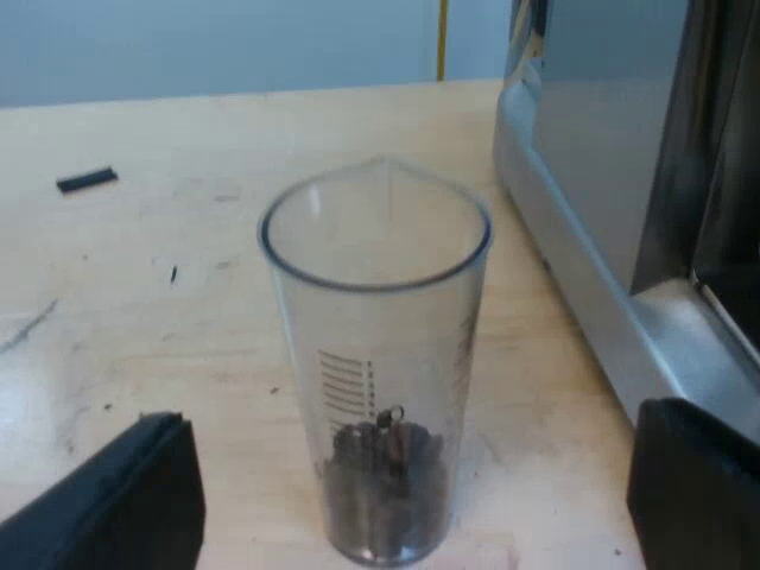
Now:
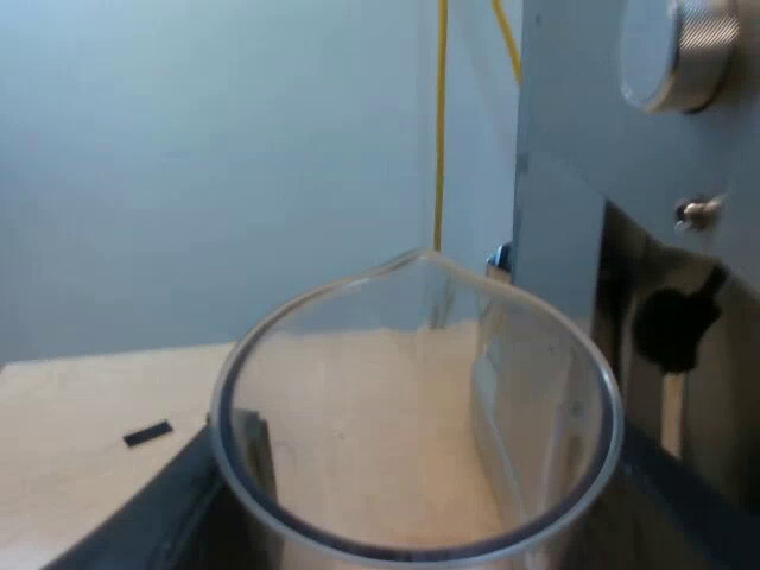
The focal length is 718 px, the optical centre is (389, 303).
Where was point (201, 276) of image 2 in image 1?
[171, 60]
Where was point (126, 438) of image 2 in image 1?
[60, 184]
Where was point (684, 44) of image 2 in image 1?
out of view
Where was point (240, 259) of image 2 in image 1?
[215, 41]
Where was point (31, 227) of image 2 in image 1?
out of view
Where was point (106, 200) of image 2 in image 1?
out of view
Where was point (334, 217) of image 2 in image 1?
out of view
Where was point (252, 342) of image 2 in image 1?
moved
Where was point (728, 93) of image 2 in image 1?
out of view
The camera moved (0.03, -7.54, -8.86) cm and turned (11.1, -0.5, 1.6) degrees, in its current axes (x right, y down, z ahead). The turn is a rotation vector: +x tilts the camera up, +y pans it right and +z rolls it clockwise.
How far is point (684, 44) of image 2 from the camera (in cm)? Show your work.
Match in image 1: out of view, so can't triangulate
Depth by eye ≈ 18.2 cm
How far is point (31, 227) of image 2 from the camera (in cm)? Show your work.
Match in image 1: out of view, so can't triangulate
Depth by eye ≈ 101.5 cm
